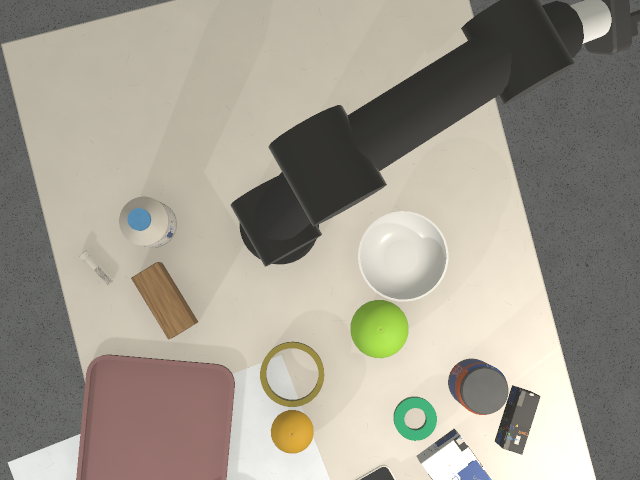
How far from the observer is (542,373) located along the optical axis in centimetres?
165.2

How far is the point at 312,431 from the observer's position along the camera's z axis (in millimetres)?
1610

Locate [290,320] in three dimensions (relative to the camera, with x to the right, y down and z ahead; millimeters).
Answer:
(-43, 118, 1654)

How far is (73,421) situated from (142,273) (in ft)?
2.824

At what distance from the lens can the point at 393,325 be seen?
1.580 meters

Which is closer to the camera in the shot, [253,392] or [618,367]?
[253,392]

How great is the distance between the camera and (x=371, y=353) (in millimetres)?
1594

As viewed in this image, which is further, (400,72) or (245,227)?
(400,72)

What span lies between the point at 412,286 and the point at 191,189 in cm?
35.3

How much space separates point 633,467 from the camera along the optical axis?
7.711 ft

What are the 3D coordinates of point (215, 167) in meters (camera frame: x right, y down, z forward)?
(-0.153, -0.106, 1.662)

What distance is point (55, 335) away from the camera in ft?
7.738

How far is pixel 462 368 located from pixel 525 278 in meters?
0.181

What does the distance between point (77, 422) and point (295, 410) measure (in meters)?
0.880

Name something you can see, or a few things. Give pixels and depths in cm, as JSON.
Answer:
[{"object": "bowl", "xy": [403, 256], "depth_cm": 165.4}, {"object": "jar", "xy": [478, 386], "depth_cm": 151.5}]

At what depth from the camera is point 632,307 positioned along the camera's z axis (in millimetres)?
2363

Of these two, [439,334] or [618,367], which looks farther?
[618,367]

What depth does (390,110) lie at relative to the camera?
45.63 inches
